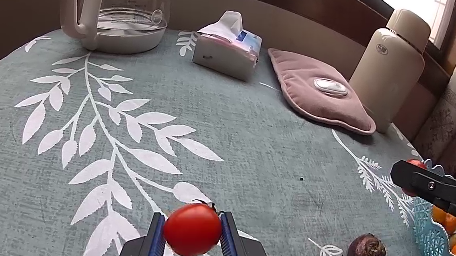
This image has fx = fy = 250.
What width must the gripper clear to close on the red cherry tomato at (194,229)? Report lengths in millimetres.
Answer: About 26 mm across.
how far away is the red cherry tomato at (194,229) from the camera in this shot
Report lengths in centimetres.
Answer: Around 10.4 cm.
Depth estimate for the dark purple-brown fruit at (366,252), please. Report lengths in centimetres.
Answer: Roughly 15.3 cm from the viewpoint.
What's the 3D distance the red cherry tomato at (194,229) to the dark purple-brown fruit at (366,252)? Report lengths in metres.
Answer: Around 0.154 m.
